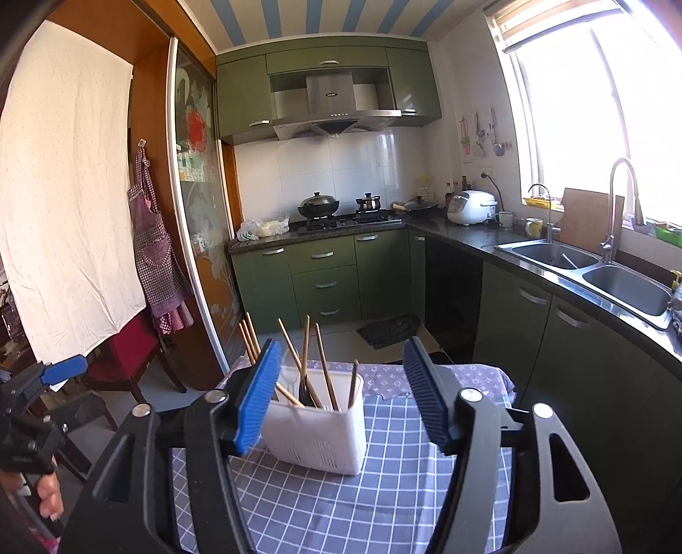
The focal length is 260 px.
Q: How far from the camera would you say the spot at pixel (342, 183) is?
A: about 2.20 m
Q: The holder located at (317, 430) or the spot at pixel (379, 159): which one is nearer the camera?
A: the holder located at (317, 430)
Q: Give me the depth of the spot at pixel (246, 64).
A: about 1.41 m
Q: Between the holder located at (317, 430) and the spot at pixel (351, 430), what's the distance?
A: about 0.04 m
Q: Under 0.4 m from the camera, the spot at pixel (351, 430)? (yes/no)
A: yes
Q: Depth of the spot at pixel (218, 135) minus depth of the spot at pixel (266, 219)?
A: about -0.61 m
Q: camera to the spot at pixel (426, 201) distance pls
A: about 1.96 m
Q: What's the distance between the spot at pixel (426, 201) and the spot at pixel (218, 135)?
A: about 1.70 m
